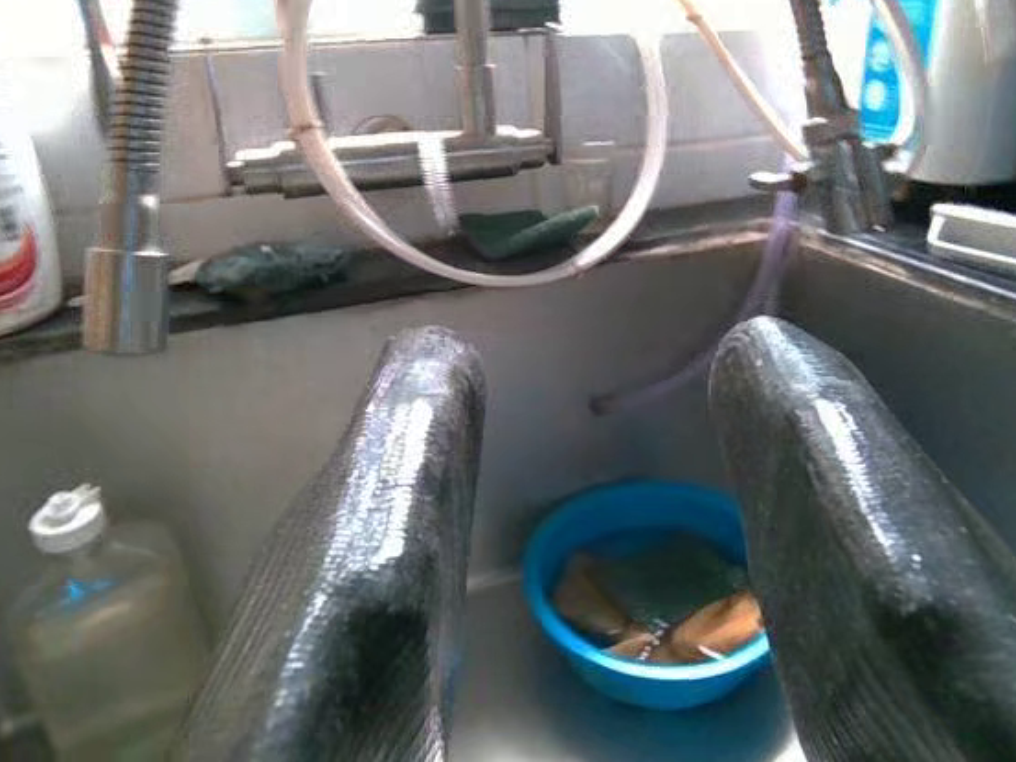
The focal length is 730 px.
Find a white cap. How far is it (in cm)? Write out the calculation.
Location: (68, 522)
Opposite edges: (60, 493), (75, 548)
Size in the image = √((75 - 60)² + (548 - 493)²) = 57 px
Actual size ≈ 2.5 cm
Depth = focal length × actual size / size in the image = 730 × 2.5 / 57 = 32.0 cm
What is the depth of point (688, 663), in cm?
39.0
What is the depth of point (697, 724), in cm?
38.5
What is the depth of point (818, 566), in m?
0.07
